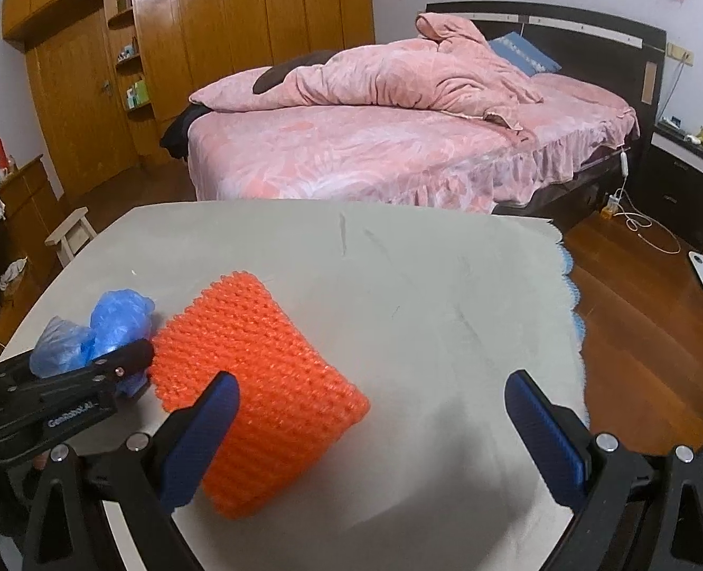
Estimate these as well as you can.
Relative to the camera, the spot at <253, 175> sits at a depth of 534 mm.
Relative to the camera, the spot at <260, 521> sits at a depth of 119 mm.
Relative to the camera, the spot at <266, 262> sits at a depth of 262 mm.
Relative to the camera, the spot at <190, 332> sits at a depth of 188 mm.
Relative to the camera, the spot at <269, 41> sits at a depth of 2259 mm.
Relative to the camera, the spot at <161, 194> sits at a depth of 1914 mm.
